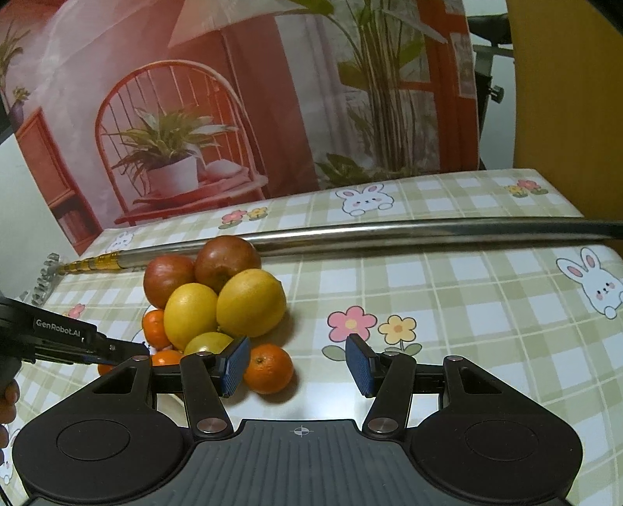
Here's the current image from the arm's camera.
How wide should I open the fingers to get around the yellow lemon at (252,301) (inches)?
It's about 2.3 in across.

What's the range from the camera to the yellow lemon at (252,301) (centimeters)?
22.9 cm, roughly.

